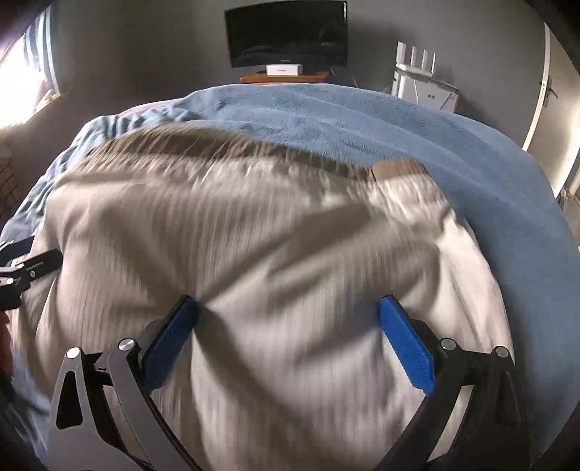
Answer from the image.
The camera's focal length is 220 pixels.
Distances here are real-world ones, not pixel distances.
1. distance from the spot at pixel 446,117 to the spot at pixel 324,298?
0.433 meters
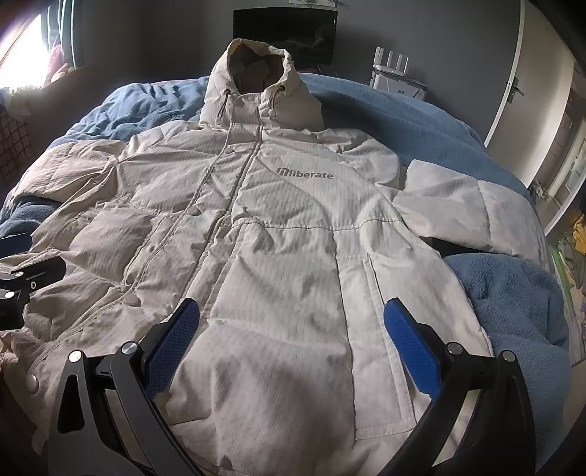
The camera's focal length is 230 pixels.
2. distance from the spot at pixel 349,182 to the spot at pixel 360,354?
0.225 meters
